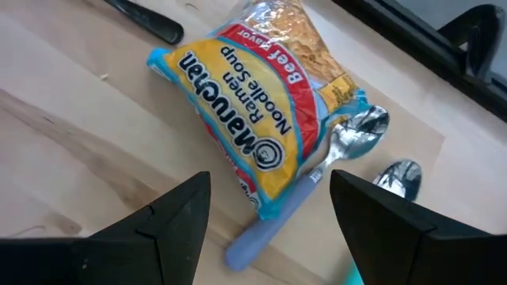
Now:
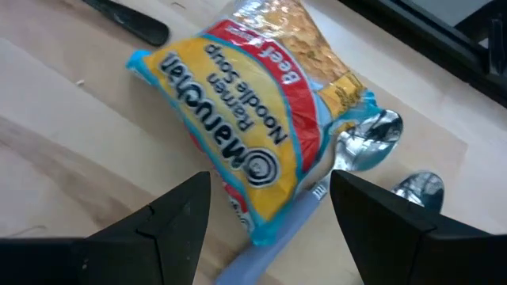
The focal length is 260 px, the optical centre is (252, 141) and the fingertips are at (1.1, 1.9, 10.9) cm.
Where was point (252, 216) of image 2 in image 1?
[259, 195]
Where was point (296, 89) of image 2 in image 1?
[299, 88]
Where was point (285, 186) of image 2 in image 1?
[288, 170]
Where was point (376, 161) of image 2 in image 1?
[365, 150]
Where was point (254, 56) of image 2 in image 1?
[263, 58]
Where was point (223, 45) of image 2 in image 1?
[236, 47]
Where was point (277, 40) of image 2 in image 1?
[283, 44]
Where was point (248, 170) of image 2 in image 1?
[257, 156]
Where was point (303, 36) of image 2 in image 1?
[306, 41]
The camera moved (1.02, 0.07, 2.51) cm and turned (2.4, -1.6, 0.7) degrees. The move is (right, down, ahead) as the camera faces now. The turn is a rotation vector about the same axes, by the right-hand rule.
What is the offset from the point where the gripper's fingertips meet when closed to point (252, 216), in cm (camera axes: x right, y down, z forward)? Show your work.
Same point in image 1: (259, 195)
Lens distortion: small
Without the rotation = (259, 195) rotated by (-2.4, 1.6, -0.7) degrees = (267, 206)
Disparity in x = 267 - 252 = 15 px
Pixels from centre = 267 - 252 = 15 px
Depth = (focal length * move right - pixels from centre * move ahead) / disparity = (260 * 1.02 - 15 * 2.51) / 15 = (265.2 - 37.65) / 15 = 227.55 / 15 = 15.2 cm
Right of the camera = (x - centre x) * depth / focal length = (252 - 252) * 15.2 / 260 = 0.0 cm
Down from the camera = (y - centre y) * depth / focal length = (216 - 141) * 15.2 / 260 = 4.4 cm
From the fingertips = (right, down, depth) - fingertips = (0.0, 4.4, 15.2) - (1.1, 1.9, 10.9) = (-1.1, 2.5, 4.3) cm
Is that point where the fingertips would close? no
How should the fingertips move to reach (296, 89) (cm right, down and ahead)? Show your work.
Same point in image 1: (299, 88)
Lens distortion: small, but the shift is too small to rely on once the turn is undone
Depth ≈ 14.5 cm
Right of the camera = (x - centre x) * depth / focal length = (296 - 252) * 14.5 / 260 = 2.5 cm
Down from the camera = (y - centre y) * depth / focal length = (89 - 141) * 14.5 / 260 = -2.9 cm
From the fingertips = (right, down, depth) - fingertips = (2.5, -2.9, 14.5) - (1.1, 1.9, 10.9) = (1.4, -4.8, 3.6) cm
Is that point where the fingertips would close? no
